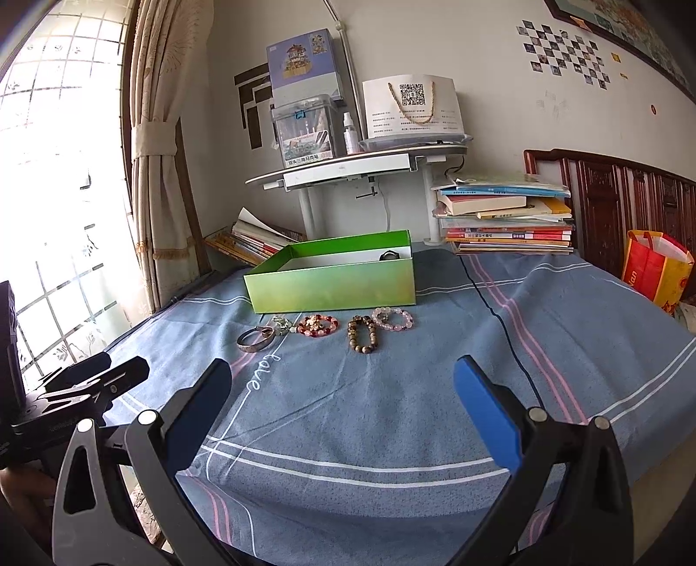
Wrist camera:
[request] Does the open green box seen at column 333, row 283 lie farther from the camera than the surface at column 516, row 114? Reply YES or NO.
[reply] NO
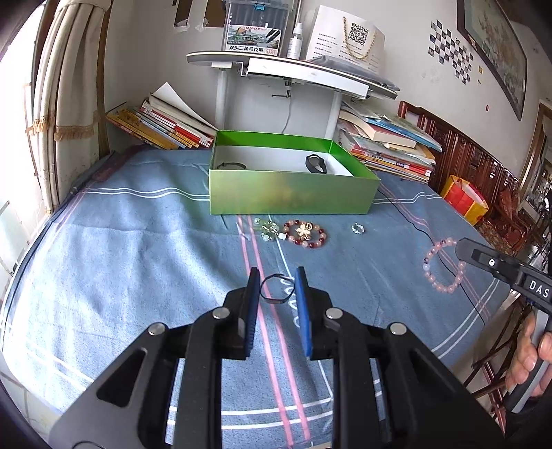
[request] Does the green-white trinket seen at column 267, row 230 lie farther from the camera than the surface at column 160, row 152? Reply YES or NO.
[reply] NO
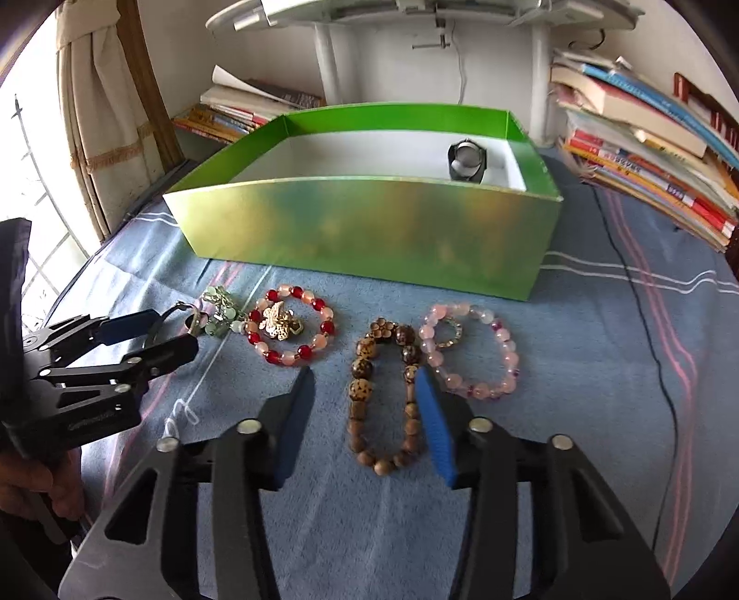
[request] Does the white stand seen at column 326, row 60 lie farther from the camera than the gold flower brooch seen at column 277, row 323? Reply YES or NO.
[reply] YES
